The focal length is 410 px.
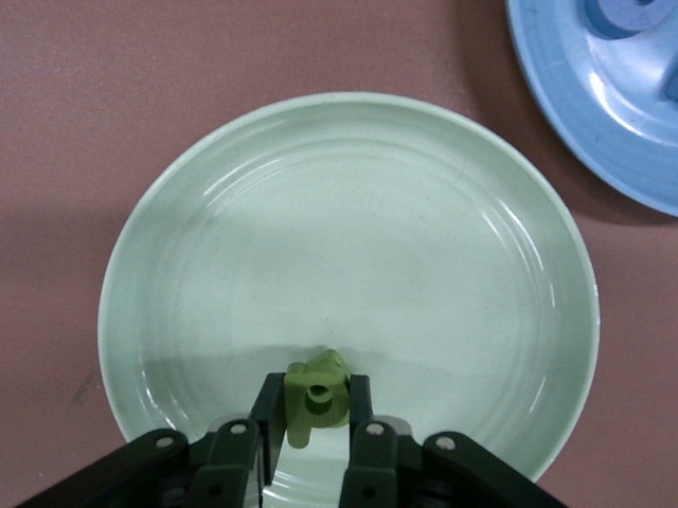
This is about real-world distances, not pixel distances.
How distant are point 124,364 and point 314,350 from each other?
3.07 inches

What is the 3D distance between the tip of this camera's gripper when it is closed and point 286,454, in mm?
49

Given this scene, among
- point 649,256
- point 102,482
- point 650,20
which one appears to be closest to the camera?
point 102,482

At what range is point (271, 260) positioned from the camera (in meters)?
0.18

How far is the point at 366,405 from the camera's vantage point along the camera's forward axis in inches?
5.33

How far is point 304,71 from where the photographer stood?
16.6 centimetres

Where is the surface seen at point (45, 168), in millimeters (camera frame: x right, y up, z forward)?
(-124, 38, 170)

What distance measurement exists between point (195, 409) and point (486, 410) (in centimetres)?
13.5

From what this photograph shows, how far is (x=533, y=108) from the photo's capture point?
172 millimetres

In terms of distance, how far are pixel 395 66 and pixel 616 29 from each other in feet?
0.28

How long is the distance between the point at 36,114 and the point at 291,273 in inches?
4.82

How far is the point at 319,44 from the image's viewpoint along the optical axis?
164 mm

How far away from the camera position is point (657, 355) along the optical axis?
0.20m

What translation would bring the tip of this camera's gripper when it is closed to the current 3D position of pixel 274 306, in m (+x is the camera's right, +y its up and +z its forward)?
(-0.019, 0.041, 0.016)

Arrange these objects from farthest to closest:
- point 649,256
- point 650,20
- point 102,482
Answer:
1. point 649,256
2. point 650,20
3. point 102,482

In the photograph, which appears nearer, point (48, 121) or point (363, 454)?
point (363, 454)

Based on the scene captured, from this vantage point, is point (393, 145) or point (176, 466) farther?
point (393, 145)

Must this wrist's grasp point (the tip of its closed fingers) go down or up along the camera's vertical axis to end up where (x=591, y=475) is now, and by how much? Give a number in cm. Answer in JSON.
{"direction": "down", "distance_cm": 4.9}

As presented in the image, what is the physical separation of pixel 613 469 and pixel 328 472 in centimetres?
14.6

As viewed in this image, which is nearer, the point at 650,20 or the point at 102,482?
the point at 102,482

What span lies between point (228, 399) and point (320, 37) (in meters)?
0.16

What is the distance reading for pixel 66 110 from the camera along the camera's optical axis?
0.17m

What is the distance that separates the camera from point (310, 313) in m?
0.18

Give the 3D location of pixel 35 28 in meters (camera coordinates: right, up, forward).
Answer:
(-0.120, 0.090, 0.160)

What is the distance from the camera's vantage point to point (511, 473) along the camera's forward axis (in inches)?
3.84

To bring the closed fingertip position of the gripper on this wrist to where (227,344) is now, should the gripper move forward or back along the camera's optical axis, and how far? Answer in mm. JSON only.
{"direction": "forward", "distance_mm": 19}

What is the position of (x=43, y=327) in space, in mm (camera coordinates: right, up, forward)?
(-135, -31, 184)
